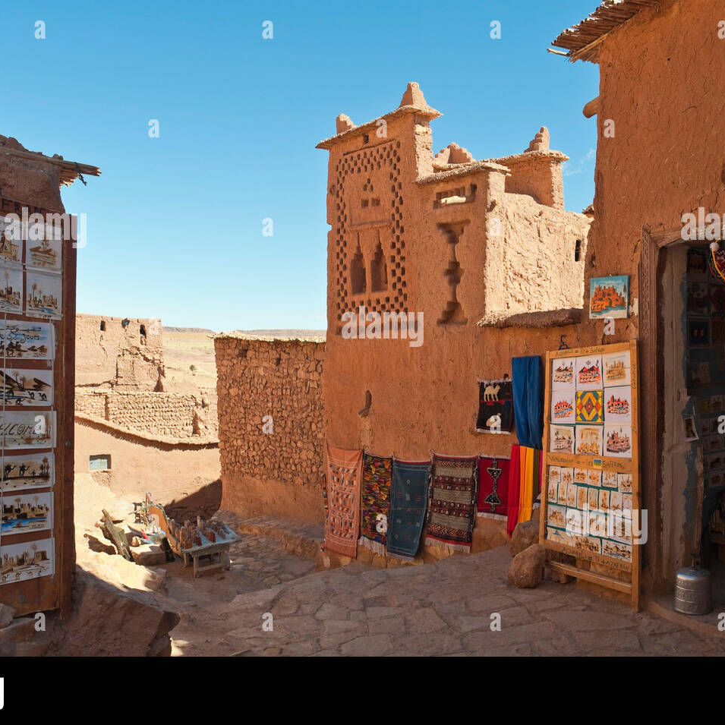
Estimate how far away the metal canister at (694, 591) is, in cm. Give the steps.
Opposite edges: (692, 566), (692, 615)
True size: about 39.3 cm
Size in the image = 615 - 566 = 49 px
Focal length: about 680 px
Distance = focal length * true size / size in the image = 680 * 39.3 / 49 = 545.4 cm
